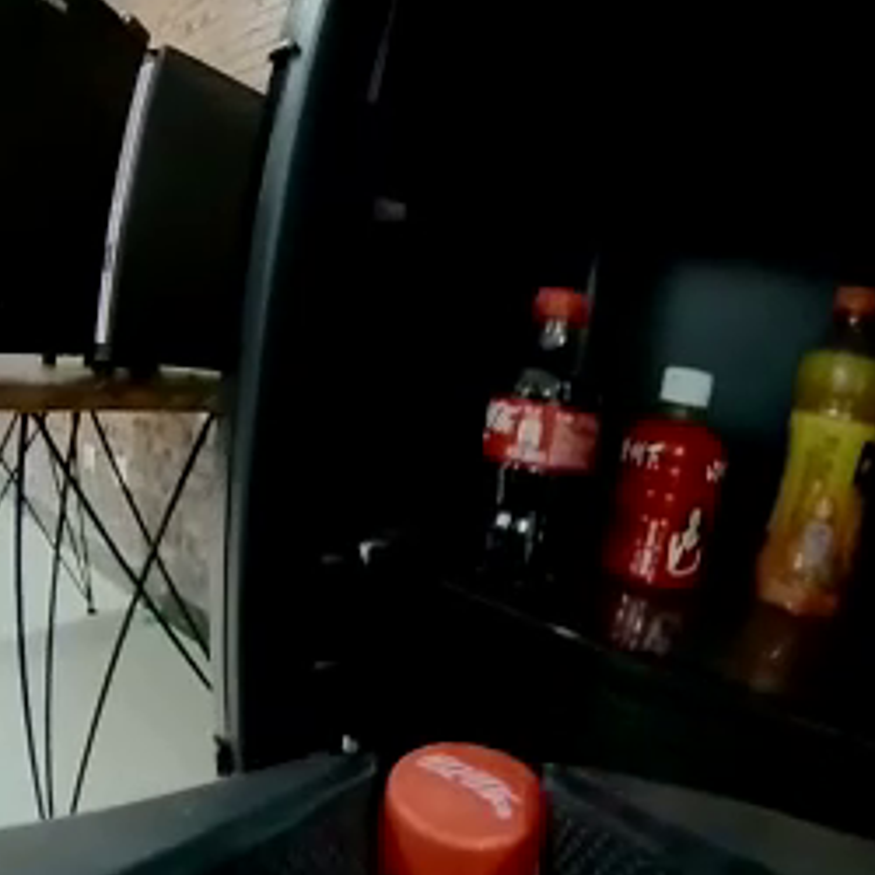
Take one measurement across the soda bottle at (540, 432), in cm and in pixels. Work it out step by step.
Real size ≈ 15.7 cm
Endpoints: (540, 292), (540, 582)
Apparent size = 582 - 292 = 290 px
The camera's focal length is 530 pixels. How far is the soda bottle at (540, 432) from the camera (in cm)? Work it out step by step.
Distance = focal length × real size / apparent size = 530 × 15.7 / 290 = 28.7 cm
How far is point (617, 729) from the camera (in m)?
0.238
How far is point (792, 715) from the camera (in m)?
0.193
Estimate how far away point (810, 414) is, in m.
0.302
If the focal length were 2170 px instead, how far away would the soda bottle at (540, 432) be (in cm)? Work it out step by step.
Distance = focal length × real size / apparent size = 2170 × 15.7 / 290 = 117.5 cm
